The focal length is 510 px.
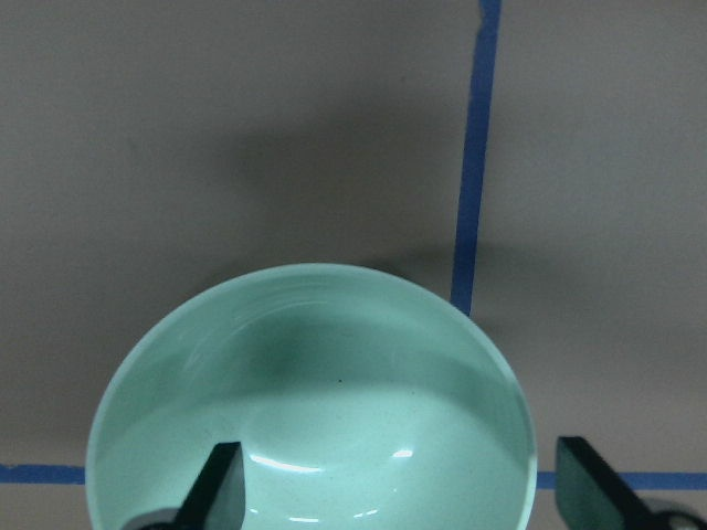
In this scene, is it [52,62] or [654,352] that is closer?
[52,62]

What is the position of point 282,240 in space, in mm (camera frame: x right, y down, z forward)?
(-32, -12, 223)

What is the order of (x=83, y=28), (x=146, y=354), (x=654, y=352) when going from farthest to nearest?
1. (x=654, y=352)
2. (x=83, y=28)
3. (x=146, y=354)

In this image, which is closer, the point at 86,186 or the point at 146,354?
the point at 146,354

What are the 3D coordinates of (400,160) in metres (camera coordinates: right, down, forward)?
(0.019, -0.046, 0.220)

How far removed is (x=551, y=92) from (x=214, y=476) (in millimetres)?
196

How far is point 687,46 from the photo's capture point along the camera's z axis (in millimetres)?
217

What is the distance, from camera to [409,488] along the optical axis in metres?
0.219

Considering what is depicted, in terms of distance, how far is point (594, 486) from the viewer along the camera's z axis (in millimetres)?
121

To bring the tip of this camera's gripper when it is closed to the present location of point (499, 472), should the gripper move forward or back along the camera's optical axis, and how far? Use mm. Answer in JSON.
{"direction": "forward", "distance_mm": 28}

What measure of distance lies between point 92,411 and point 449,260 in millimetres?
175

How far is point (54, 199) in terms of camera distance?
0.215m

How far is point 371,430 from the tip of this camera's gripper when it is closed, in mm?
68

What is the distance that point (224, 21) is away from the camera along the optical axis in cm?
20.7

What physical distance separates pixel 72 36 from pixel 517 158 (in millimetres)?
190

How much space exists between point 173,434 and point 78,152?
0.399 ft

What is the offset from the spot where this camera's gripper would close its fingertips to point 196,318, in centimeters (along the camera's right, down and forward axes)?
(-6.7, -4.0, 1.5)

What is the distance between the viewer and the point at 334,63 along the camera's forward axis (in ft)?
0.695

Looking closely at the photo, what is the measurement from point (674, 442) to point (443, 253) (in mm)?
151

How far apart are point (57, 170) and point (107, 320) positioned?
67 millimetres

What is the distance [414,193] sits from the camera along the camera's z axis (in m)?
0.223

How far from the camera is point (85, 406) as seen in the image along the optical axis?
232mm

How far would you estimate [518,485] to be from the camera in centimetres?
17.9

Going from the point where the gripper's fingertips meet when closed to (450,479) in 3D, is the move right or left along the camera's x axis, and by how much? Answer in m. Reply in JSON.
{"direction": "right", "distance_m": 0.026}

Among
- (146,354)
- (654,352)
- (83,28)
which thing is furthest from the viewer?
(654,352)

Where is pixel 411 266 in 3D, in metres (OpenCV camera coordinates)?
(0.025, 0.000, 0.228)
